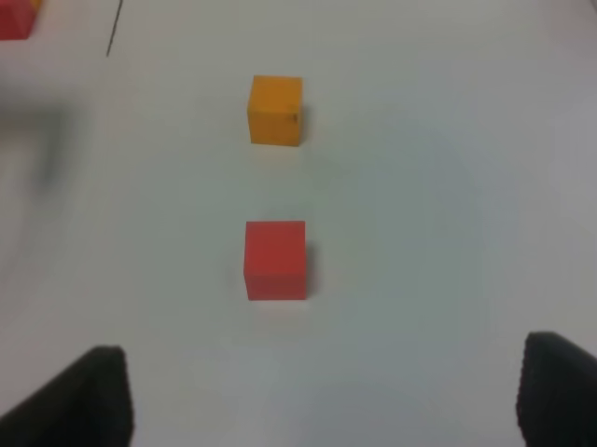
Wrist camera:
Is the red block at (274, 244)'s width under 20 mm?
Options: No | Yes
No

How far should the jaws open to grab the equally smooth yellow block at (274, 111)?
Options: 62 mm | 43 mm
43 mm

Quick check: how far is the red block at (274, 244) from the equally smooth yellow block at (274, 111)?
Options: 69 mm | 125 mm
125 mm

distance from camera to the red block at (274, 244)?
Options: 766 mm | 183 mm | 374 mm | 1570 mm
374 mm

